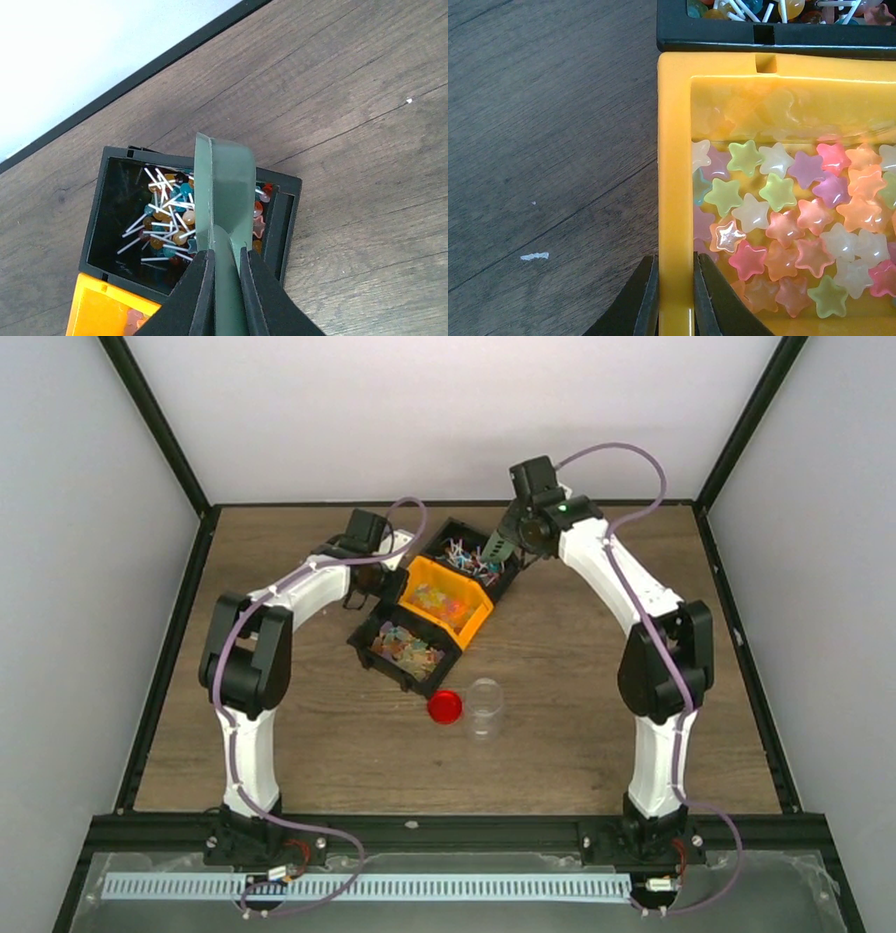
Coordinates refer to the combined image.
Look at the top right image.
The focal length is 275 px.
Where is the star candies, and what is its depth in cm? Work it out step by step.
Position in the image: (777, 224)
Endpoints: (771, 214), (792, 239)
Size in the image = sqrt((792 - 771)^2 + (239 - 214)^2) = 33 px
Physical size ≈ 1.8 cm
Distance = focal length * physical size / size in the image = 275 * 1.8 / 33 = 15.0 cm
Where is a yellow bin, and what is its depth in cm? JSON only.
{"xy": [673, 139], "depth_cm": 8.4}
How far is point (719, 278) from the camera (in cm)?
7.2
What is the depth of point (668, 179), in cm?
8.2
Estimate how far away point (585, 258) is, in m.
0.151
